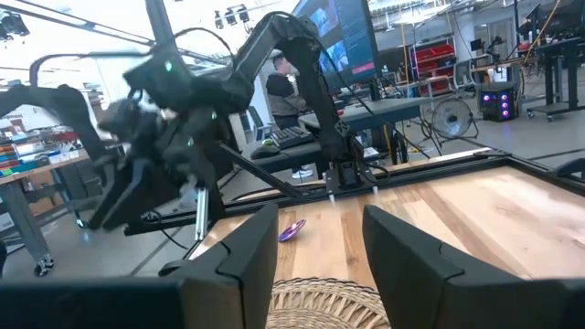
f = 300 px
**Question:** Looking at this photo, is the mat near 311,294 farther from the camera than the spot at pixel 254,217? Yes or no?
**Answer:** Yes.

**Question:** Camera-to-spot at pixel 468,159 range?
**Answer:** 30.4 in.

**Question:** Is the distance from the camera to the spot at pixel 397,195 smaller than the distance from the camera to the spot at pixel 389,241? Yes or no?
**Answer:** No.

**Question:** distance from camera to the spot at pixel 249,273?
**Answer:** 2.5 in.

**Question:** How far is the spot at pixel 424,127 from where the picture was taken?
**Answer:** 175.5 in.

